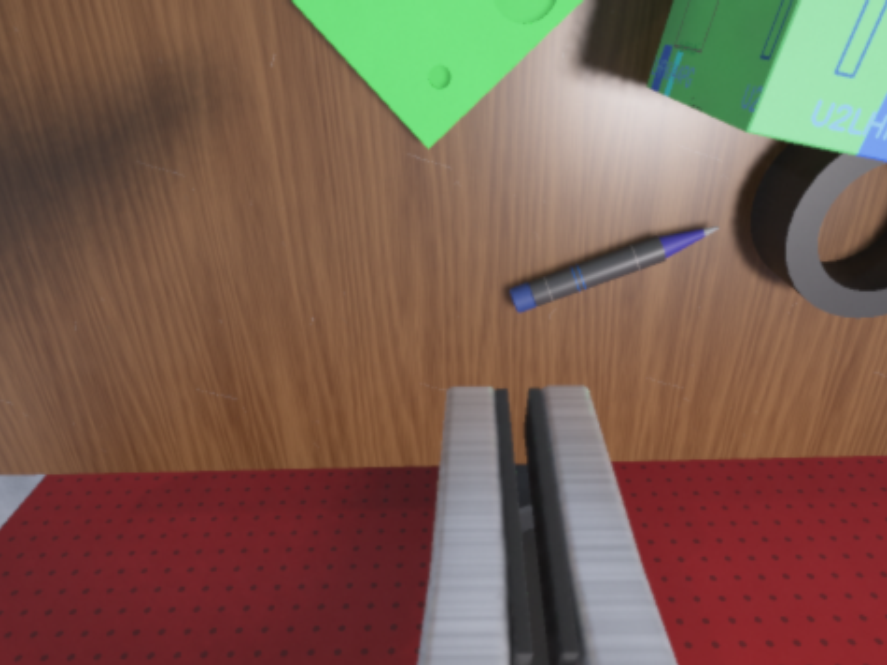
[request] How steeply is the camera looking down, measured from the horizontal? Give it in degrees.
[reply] 62
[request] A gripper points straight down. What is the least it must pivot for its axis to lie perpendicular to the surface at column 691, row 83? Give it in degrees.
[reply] 90
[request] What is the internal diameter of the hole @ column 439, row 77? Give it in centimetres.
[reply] 1.2
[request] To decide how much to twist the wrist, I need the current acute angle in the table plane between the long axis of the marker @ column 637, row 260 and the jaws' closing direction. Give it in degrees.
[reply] 22
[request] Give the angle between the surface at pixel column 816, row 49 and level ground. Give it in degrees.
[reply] 0
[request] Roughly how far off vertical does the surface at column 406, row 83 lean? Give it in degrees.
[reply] 90
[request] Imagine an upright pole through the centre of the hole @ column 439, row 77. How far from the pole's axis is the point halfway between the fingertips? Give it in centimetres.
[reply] 2.7
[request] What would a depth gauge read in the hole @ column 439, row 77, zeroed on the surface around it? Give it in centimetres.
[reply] 0.5
